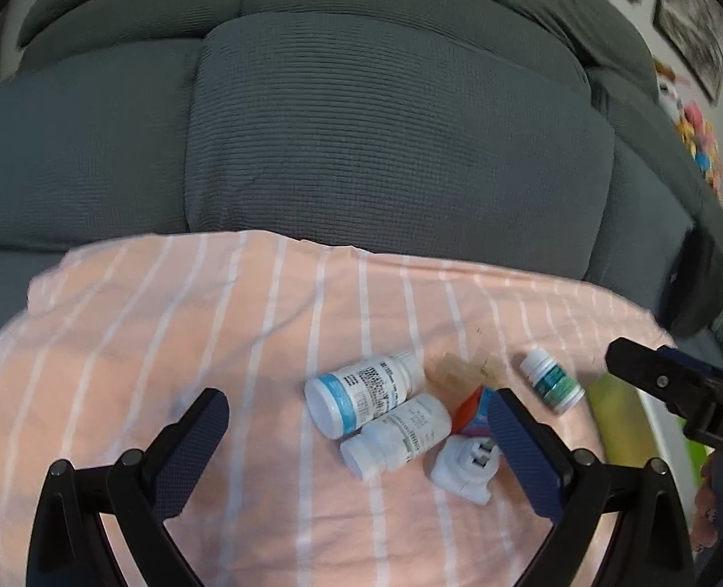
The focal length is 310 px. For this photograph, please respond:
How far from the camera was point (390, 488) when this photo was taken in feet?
0.671

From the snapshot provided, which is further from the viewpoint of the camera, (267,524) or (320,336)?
(320,336)

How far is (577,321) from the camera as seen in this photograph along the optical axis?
1.299ft

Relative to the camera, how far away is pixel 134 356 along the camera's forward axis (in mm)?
221

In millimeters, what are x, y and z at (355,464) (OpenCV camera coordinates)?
(-4, 119, 194)

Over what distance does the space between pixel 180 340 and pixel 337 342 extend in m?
0.156

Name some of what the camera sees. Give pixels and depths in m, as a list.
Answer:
- striped cloth (158,336): 0.244 m
- small white bottle (395,435): 0.204 m
- orange-capped tube (471,410): 0.223 m
- green-label bottle (552,380): 0.275 m
- bigger blue-label bottle (363,394): 0.220 m

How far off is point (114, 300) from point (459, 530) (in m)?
0.390

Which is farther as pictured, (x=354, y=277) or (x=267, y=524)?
(x=354, y=277)

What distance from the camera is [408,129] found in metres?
0.322

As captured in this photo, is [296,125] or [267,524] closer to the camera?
[267,524]

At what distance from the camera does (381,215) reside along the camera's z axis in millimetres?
367

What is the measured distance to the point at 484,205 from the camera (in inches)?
14.35

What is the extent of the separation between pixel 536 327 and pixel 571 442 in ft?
0.546

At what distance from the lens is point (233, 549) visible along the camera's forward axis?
14.2 cm

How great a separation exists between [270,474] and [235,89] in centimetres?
41.0

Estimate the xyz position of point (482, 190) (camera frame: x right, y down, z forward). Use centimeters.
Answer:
(15.2, -13.1, 35.5)

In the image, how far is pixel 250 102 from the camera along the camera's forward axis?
0.992ft
